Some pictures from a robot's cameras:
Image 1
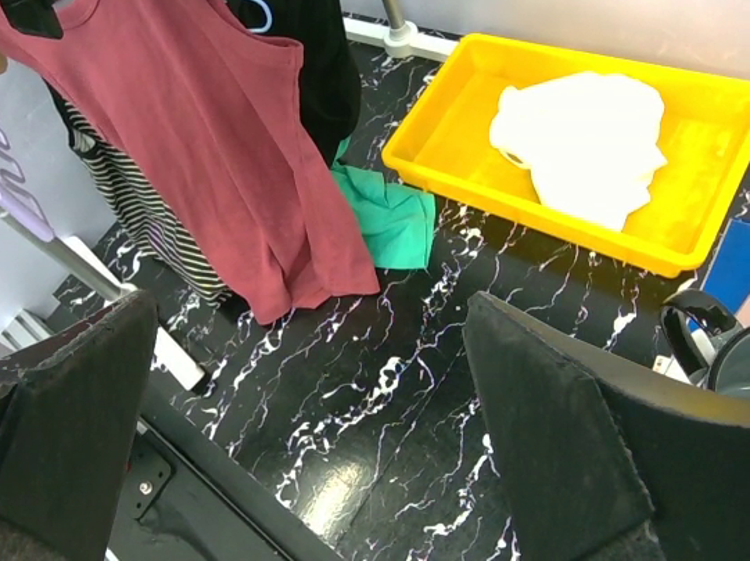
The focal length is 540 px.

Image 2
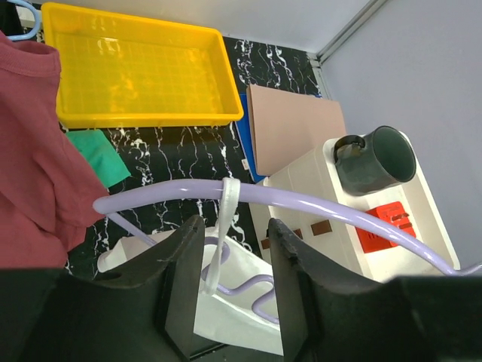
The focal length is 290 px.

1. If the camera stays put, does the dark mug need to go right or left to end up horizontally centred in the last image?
Left
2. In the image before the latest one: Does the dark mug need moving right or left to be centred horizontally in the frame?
Left
